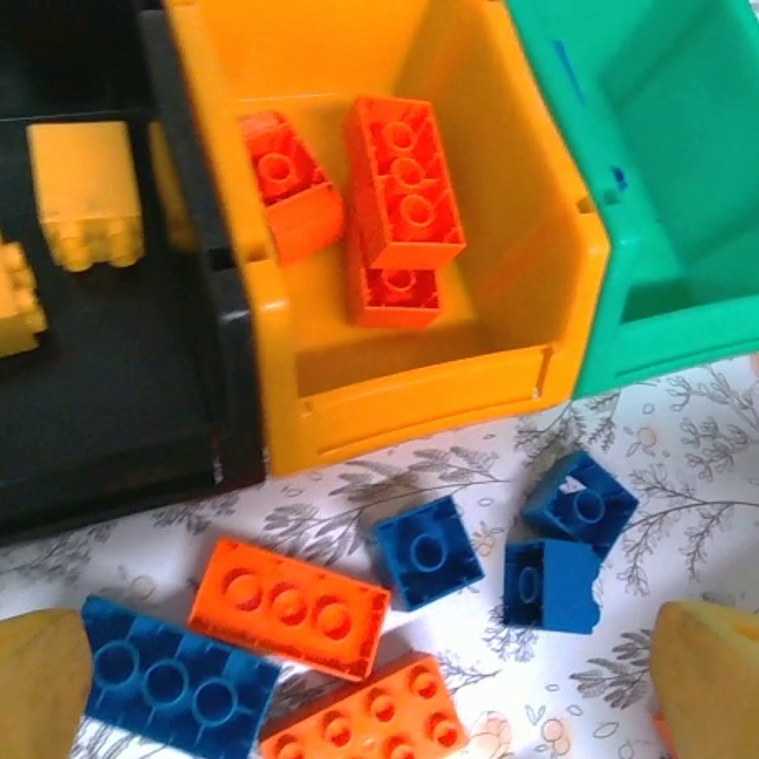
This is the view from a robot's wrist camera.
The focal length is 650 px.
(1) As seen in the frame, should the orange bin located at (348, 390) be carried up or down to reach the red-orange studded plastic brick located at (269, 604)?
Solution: down
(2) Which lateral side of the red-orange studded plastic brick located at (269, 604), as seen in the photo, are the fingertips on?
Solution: right
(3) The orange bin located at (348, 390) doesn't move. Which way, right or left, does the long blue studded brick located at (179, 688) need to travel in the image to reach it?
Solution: right
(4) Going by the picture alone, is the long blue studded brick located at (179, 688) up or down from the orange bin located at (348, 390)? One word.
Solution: down
